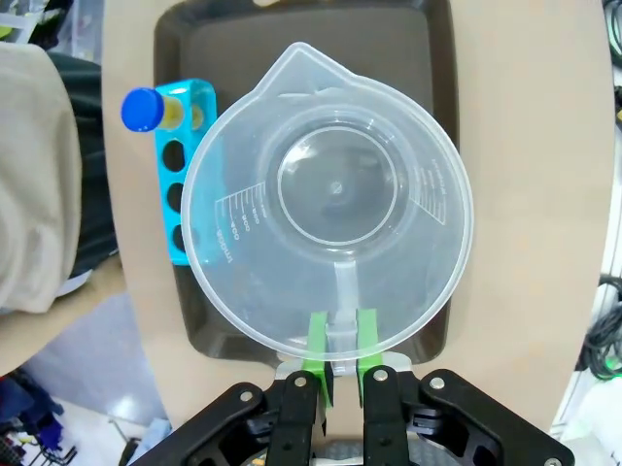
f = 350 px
> Pixel column 540, row 150 and pixel column 438, row 139: distance in millimetres?
It comes to 289 mm.
> Estimate how far from the lens pixel column 102, row 395 is. Answer in millimetres.
Its depth is about 1772 mm.
> In terms of depth, which comes first from the camera: pixel column 55, row 267 or pixel column 315, row 372?
Pixel column 315, row 372, it seems.
> Can you tell if pixel column 540, row 150 is more than 700 mm away from the camera?
No
> Guess how far pixel column 438, row 139 is from the lens. Answer in millimetres.
Around 102 mm.
> Tell me if pixel column 545, row 246 is beyond 200 mm from the camera.
Yes
> What's the length of the vector from pixel column 315, row 372 to pixel column 545, row 246 in millimetres?
Looks like 342 mm.
